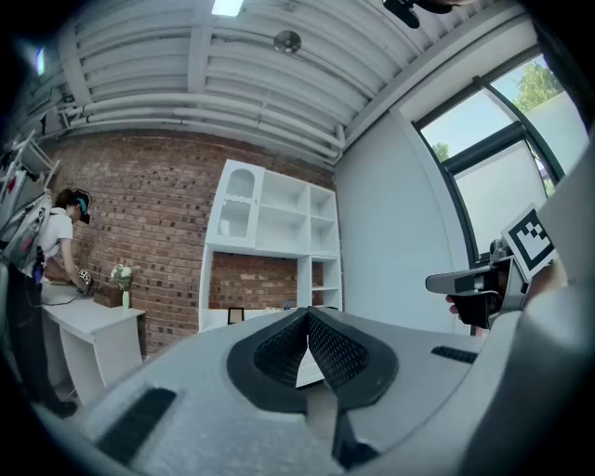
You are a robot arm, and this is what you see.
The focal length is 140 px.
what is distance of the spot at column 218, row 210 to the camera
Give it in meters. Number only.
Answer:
0.791
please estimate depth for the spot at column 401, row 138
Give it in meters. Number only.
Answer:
1.008
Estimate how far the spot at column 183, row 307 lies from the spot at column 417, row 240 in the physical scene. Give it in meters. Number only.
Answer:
1.826
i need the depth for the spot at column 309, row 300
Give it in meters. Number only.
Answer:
0.946
